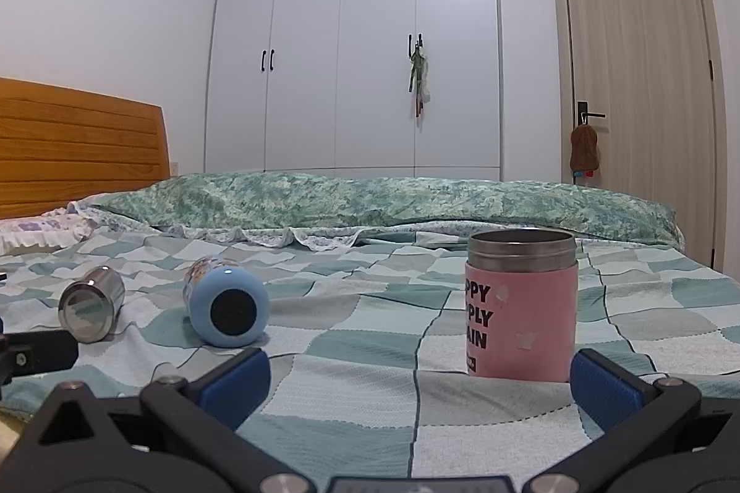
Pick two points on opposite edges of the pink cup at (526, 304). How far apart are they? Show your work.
Actual span ≈ 7.6 cm
Edge pixels: (466, 302), (576, 306)
Span in pixels = √((576 - 466)² + (306 - 302)²) = 110 px
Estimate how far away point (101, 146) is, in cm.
157.3
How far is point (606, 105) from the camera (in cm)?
206.5
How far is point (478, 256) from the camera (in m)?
0.30
